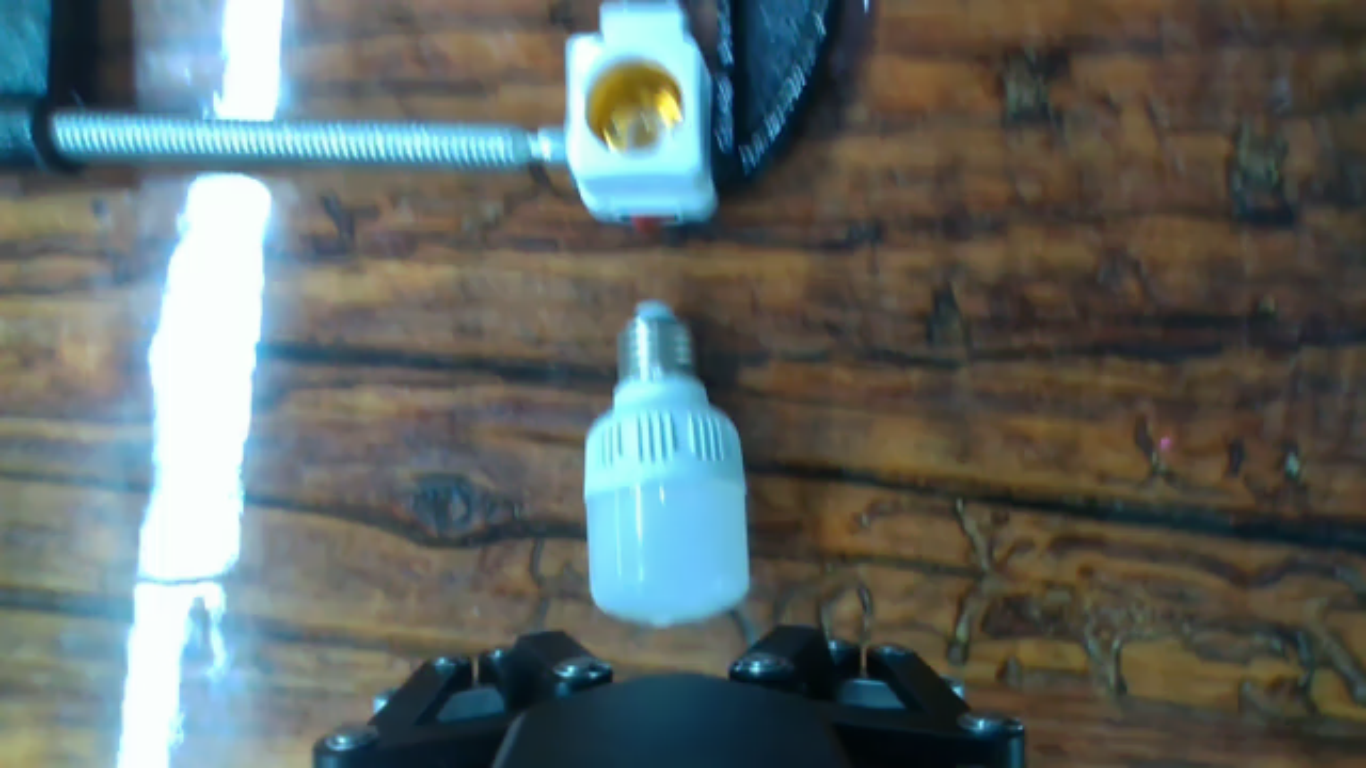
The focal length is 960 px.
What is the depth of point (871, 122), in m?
0.321
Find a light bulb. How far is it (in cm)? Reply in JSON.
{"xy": [662, 451], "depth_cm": 28.1}
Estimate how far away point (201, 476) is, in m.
0.341
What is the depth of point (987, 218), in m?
0.318
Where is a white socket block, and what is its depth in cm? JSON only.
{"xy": [652, 182], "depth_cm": 28.7}
